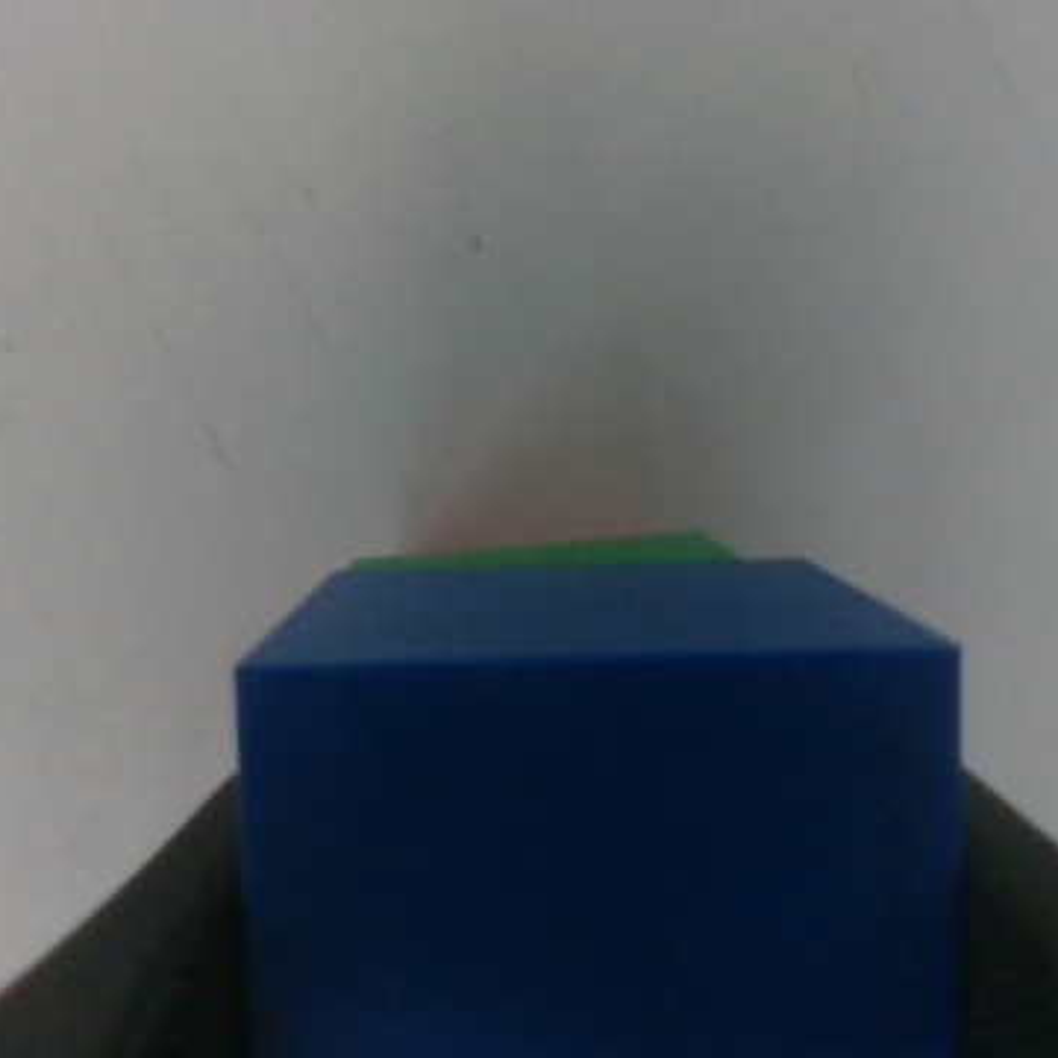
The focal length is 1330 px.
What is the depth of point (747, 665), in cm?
9.9
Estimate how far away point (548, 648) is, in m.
0.10
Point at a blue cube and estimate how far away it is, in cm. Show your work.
Location: (601, 792)
Opposite edges: (242, 809), (959, 809)
Apparent size = 959 - 242 = 717 px
True size: about 5.3 cm
Depth = focal length * true size / apparent size = 1330 * 5.3 / 717 = 9.8 cm
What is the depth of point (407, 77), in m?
0.23
